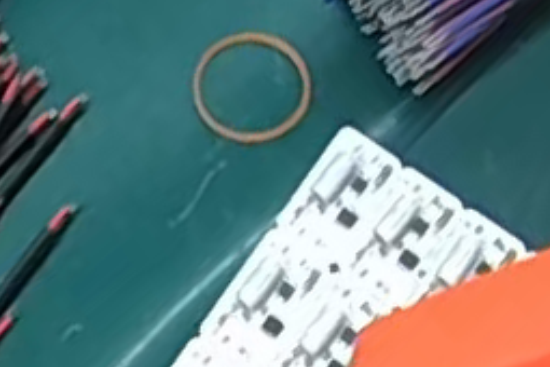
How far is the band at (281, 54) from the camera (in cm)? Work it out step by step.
Edge pixels: (190, 89), (314, 89)
Actual size ≈ 3.5 cm
Size in pixels = 314 - 190 = 124 px
Focal length ≈ 1270 px
Depth = focal length * actual size / size in pixels = 1270 * 3.5 / 124 = 35.8 cm
